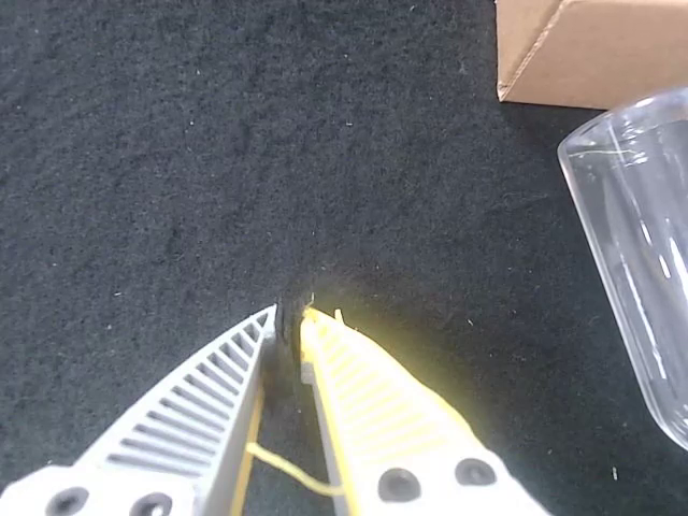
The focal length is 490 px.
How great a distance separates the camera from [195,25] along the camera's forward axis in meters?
0.170

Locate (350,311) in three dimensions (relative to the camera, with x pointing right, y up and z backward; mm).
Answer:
(6, -18, -148)

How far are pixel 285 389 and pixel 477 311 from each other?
0.062 m

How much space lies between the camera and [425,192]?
0.156 m

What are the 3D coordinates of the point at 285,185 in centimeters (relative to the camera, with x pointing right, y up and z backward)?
(-1.5, 2.1, -15.7)

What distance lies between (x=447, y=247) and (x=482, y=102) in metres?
0.052

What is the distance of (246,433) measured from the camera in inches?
3.93

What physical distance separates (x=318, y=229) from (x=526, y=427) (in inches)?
3.32

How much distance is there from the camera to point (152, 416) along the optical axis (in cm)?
9.3

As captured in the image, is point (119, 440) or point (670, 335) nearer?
point (119, 440)

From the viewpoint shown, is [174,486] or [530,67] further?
[530,67]

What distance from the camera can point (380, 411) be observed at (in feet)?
0.308

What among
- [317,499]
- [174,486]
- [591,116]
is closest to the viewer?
[174,486]

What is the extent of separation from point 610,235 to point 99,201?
0.526ft

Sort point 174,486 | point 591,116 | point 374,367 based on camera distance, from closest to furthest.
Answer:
point 174,486 < point 374,367 < point 591,116

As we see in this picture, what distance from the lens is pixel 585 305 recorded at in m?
0.149

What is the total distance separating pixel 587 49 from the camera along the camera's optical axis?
0.130 m

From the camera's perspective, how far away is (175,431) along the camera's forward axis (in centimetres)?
8.8

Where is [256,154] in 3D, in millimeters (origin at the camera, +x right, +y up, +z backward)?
(-25, 32, -159)

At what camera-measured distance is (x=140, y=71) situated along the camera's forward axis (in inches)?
6.55

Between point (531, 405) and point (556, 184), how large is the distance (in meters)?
0.069

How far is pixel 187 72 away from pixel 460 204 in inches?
4.01

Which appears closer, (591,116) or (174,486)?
(174,486)
